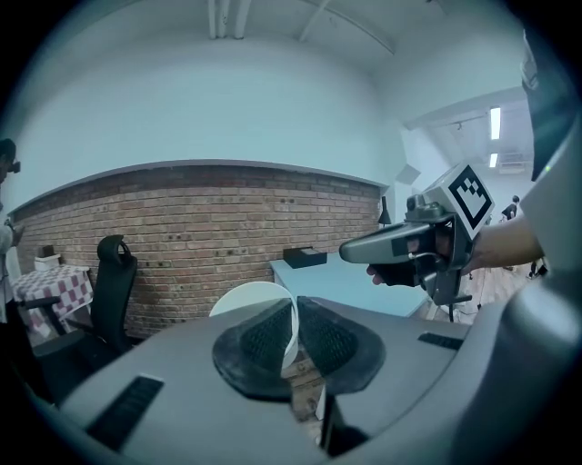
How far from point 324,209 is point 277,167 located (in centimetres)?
50.4

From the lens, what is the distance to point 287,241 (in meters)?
1.03

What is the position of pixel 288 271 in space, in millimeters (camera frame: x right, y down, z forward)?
(-28, 247, 806)

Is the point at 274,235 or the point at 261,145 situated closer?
the point at 261,145

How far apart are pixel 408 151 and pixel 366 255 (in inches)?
65.47

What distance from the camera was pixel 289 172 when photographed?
98.9 cm

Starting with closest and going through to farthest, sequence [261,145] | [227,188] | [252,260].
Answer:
[261,145] < [227,188] < [252,260]

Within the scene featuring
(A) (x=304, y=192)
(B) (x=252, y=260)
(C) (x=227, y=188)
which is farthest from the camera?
(A) (x=304, y=192)

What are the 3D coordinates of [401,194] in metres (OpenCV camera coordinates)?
(1.192, -0.391, 1.263)

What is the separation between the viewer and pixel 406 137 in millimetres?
1046

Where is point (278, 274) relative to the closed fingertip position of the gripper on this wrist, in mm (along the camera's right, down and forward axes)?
(-91, 201, 646)

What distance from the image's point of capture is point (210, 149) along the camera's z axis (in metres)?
0.66

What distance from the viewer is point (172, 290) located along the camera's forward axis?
740 millimetres

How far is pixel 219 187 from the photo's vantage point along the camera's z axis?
0.82 metres

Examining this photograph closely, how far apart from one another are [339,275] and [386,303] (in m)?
0.31

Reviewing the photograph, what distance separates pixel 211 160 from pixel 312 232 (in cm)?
87.4

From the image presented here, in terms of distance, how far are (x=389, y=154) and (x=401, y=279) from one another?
1.60 m

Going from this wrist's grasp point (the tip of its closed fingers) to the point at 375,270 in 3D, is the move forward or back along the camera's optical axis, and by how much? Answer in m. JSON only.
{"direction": "forward", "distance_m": 0.058}

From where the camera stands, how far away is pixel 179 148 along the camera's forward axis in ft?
1.94

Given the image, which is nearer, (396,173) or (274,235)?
(274,235)

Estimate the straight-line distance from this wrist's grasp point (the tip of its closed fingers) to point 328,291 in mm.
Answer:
544

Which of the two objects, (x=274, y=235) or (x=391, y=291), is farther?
(x=274, y=235)

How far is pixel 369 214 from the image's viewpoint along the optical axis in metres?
1.35

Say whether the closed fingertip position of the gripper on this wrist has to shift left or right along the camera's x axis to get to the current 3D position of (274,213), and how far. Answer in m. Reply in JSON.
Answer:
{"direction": "left", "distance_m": 0.146}

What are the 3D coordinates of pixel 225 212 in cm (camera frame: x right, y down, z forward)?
(-45.2, -12.0, 85.1)

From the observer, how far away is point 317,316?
7.8cm

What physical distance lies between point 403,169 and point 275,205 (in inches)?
51.65
